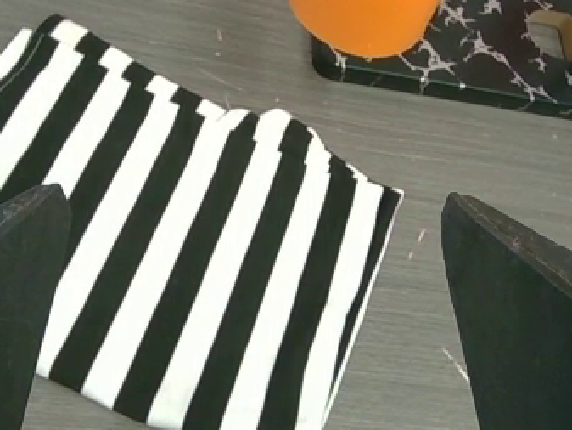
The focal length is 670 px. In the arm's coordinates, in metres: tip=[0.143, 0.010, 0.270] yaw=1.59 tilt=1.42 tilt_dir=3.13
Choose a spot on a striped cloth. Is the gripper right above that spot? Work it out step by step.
Striped cloth: pixel (226, 243)
Where the gripper would land: (165, 389)
Error right in the picture ≈ 0.031 m
Error up in the picture ≈ 0.087 m
Picture right, in the arm's axes = (cos(yaw), sin(yaw)) = (cos(1.59), sin(1.59)) = (-0.019, 1.000)
Picture up, in the arm's axes = (-sin(yaw), cos(yaw)) = (-1.000, -0.019)
Move = error right * picture right + error up * picture up = 0.031 * (-0.019, 1.000) + 0.087 * (-1.000, -0.019) = (-0.088, 0.029) m
Goal = tip + move = (0.143, 0.010) + (-0.088, 0.029) = (0.055, 0.039) m
Length of the move = sqrt((-0.088)^2 + 0.029^2) = 0.093 m
Lined up (within 0.02 m)? 0.093 >= 0.02, so no
